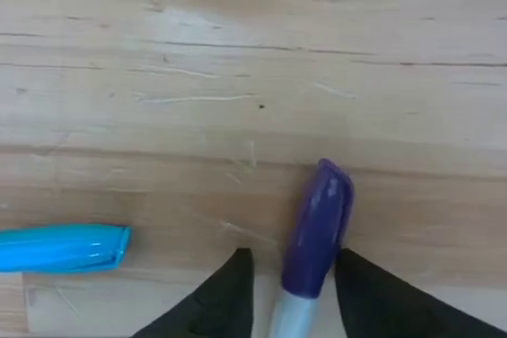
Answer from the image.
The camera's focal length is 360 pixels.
Of the light blue cap at (x=56, y=248) and the purple cap at (x=319, y=225), the manipulator's fingertips sit nearer to the purple cap.
